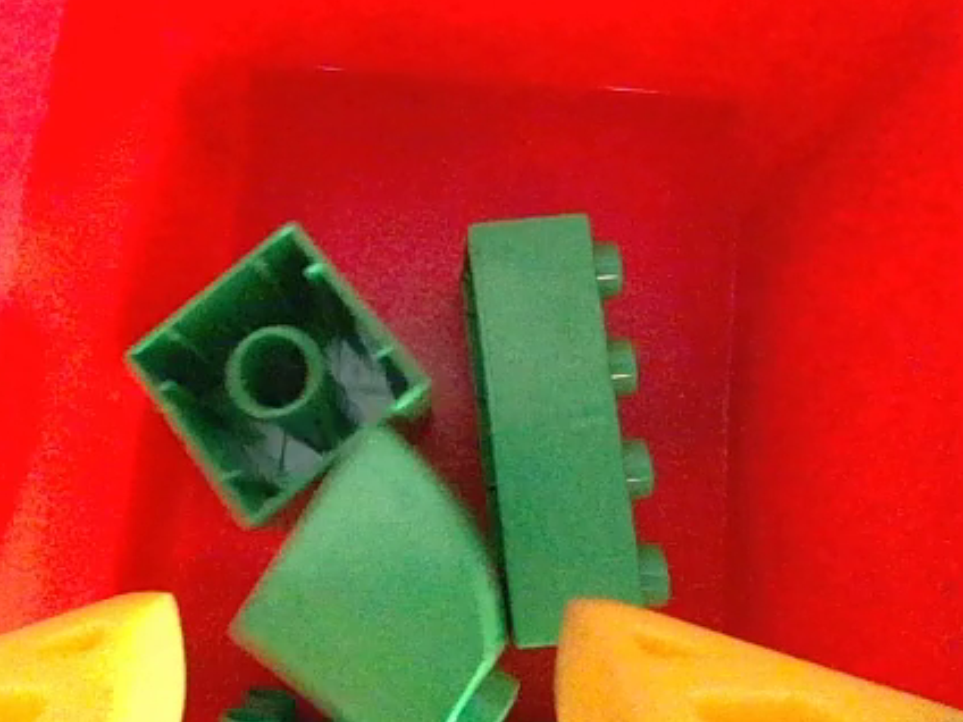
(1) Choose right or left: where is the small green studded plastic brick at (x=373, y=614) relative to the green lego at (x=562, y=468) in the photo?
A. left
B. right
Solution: A
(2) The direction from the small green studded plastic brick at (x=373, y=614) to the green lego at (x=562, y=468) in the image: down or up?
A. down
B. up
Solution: B
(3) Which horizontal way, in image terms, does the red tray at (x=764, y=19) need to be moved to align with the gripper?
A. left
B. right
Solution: A
